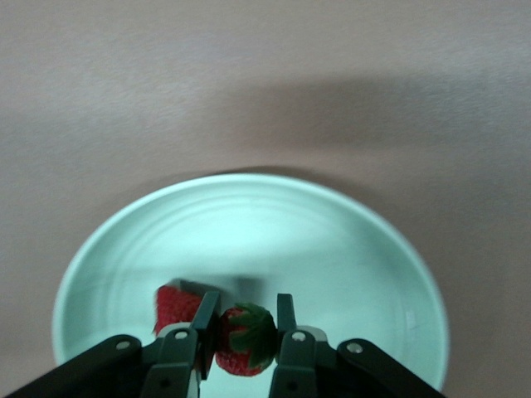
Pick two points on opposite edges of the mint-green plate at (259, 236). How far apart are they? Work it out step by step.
Real size ~ 16.9 cm
Edges: (71, 262), (436, 287)
Size in the image = sqrt((436 - 71)**2 + (287 - 262)**2) = 366 px
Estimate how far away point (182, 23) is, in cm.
14.5
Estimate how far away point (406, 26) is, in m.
0.14
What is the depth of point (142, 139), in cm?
16.0
